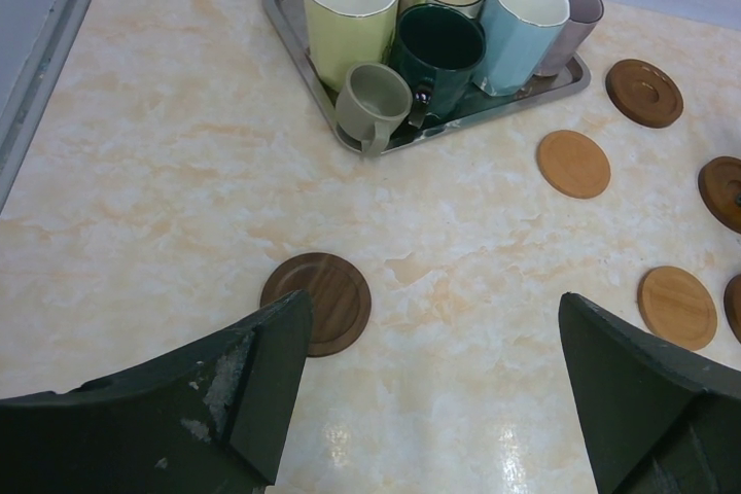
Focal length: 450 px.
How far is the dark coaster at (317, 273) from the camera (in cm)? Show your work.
Physical size ≈ 9.0 cm
Edge pixels: (285, 262), (358, 338)
Size in the image = √((358 - 285)² + (338 - 262)²) = 105 px
Distance = focal length × physical size / size in the image = 450 × 9.0 / 105 = 38.6 cm
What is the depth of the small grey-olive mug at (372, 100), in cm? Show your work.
Physical size ≈ 7.6 cm
Edge pixels: (349, 135), (393, 70)
Size in the image = √((393 - 349)² + (135 - 70)²) = 78 px
Distance = focal length × physical size / size in the image = 450 × 7.6 / 78 = 43.8 cm
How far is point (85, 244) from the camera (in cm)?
35.0
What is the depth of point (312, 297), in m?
0.372
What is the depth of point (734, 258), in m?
0.509
